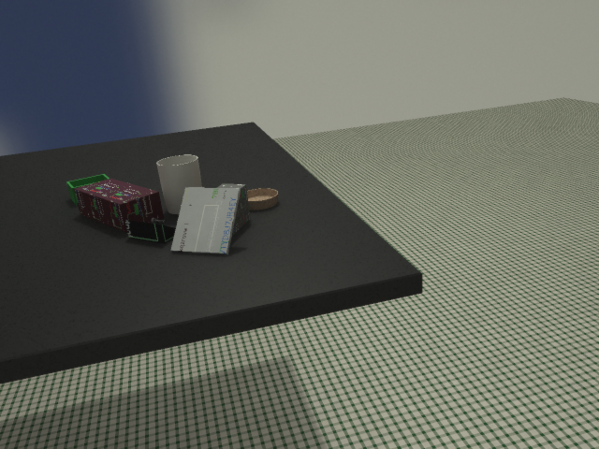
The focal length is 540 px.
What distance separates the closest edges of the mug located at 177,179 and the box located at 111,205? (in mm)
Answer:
roughly 19 mm
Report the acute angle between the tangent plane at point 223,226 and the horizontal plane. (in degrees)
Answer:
roughly 46°
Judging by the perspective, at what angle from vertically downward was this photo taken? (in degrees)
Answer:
roughly 69°
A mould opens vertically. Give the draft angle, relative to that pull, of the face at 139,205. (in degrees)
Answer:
roughly 0°
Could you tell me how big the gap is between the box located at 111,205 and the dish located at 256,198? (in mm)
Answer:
roughly 134 mm
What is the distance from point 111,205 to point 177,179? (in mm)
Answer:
roughly 117 mm
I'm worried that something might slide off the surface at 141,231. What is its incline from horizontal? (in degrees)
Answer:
roughly 90°
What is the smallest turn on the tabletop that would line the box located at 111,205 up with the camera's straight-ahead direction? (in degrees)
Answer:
roughly 44°
